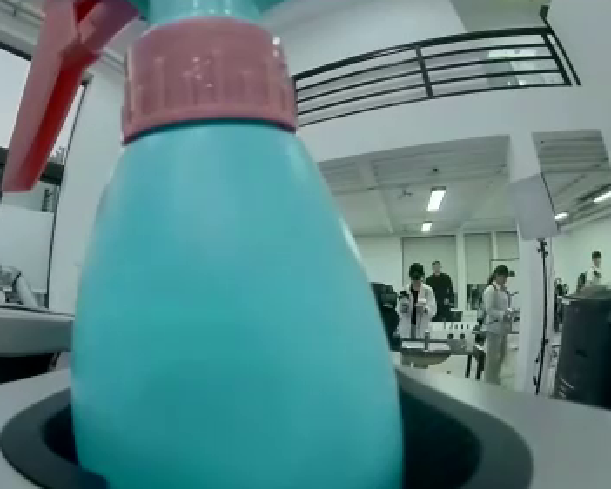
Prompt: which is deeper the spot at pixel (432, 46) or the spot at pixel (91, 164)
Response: Comparing how far the spot at pixel (432, 46) and the spot at pixel (91, 164) are from the camera, the farther is the spot at pixel (91, 164).

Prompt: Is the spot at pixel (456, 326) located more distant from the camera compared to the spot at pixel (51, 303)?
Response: Yes.

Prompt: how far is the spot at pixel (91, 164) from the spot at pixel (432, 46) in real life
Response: The distance separating the spot at pixel (432, 46) and the spot at pixel (91, 164) is roughly 4.94 meters.

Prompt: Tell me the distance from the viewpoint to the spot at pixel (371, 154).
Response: The depth of the spot at pixel (371, 154) is 2.43 meters.

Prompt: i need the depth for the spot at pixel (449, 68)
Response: The estimated depth of the spot at pixel (449, 68) from the camera is 2.34 meters.

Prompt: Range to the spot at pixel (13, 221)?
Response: Looking through the camera, the spot at pixel (13, 221) is about 2.25 meters away.

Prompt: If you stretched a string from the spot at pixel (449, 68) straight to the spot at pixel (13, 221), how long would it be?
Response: From the spot at pixel (449, 68) to the spot at pixel (13, 221) it is 5.69 meters.

